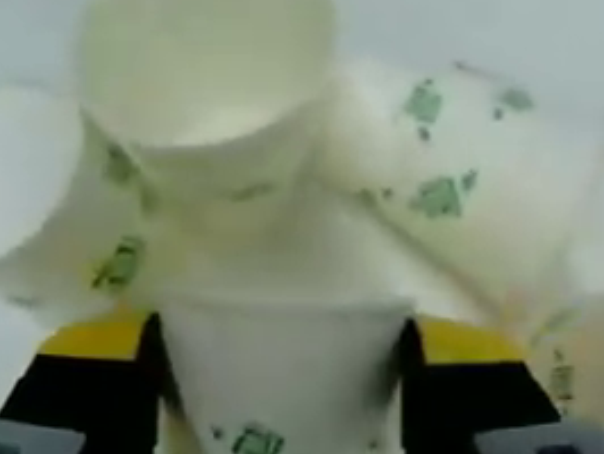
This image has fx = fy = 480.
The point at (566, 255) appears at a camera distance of 17.2 centimeters.
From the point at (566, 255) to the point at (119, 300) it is 16.0 centimeters.
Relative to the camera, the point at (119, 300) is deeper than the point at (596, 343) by 3.7 centimeters.
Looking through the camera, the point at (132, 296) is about 13.5 centimeters away.
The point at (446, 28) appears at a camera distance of 21.2 centimeters.
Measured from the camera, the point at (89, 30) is 10.8 centimeters away.
